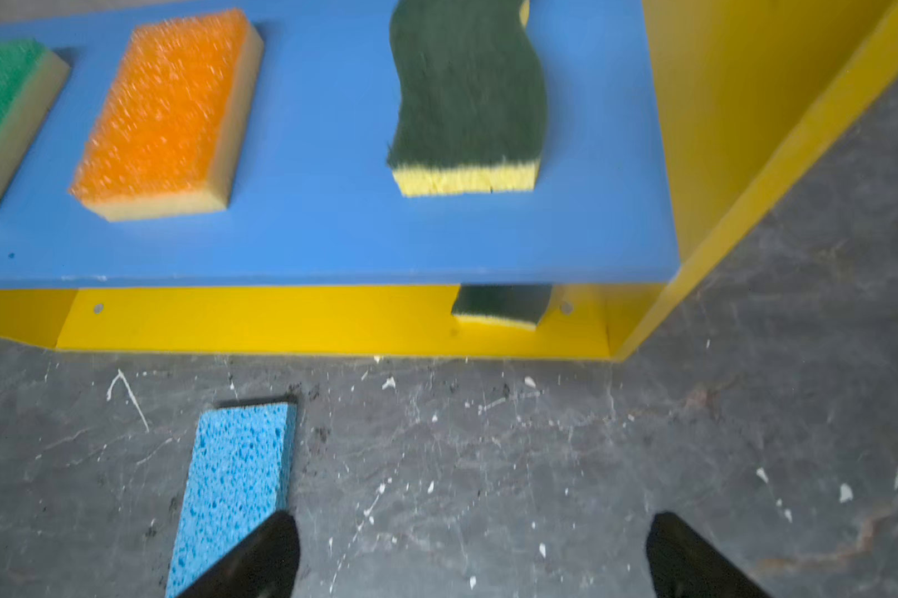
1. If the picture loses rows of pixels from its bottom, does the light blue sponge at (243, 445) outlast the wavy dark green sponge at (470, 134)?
No.
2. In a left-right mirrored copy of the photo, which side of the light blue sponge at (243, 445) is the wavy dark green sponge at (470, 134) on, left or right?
Left.
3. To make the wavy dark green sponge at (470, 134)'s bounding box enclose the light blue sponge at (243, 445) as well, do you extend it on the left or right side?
Left.
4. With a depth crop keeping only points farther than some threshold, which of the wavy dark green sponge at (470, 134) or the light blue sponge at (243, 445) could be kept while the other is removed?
The light blue sponge.
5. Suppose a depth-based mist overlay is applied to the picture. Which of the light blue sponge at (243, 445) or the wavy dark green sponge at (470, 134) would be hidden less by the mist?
The wavy dark green sponge.
